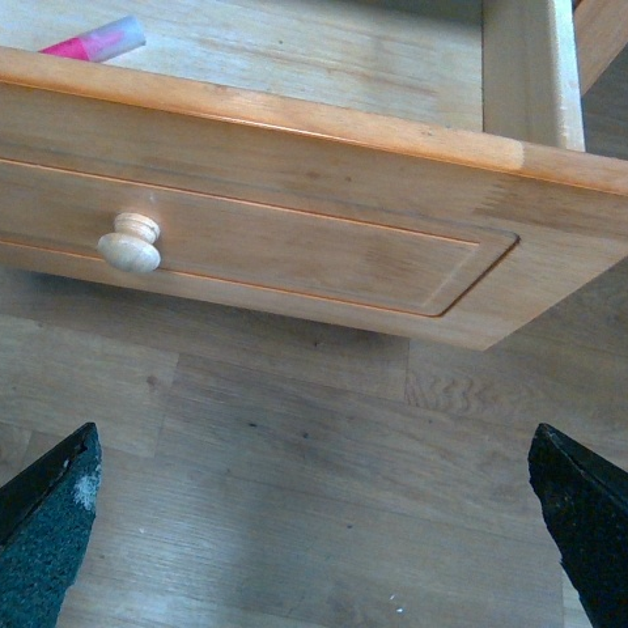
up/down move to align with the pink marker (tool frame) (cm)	up 6
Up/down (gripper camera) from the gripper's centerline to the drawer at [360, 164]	up
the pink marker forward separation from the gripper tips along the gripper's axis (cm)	26
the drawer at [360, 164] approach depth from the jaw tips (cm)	9
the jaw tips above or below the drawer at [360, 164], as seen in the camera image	below
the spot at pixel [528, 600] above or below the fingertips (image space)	below
